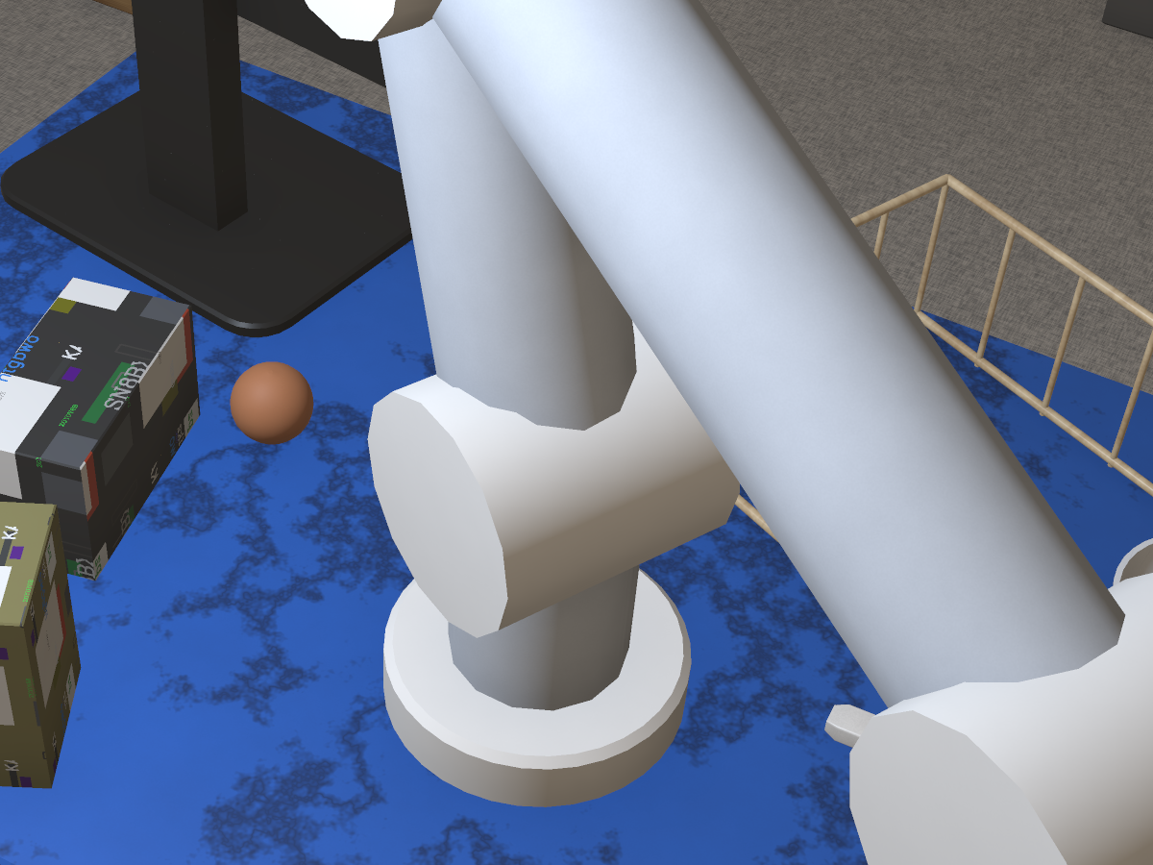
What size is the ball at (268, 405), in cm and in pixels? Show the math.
Real span ≈ 4.2 cm
Endpoints: (242, 432), (300, 374)
Span in pixels = √((300 − 242)² + (432 − 374)²) = 82 px
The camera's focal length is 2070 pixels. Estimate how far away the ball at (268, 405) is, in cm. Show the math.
Depth = focal length × real span ÷ span in pixels = 2070 × 4.2 ÷ 82 = 106.0 cm
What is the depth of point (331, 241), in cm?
119.2
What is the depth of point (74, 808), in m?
0.904
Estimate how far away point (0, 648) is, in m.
0.846
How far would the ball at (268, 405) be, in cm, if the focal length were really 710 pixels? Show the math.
Depth = focal length × real span ÷ span in pixels = 710 × 4.2 ÷ 82 = 36.4 cm
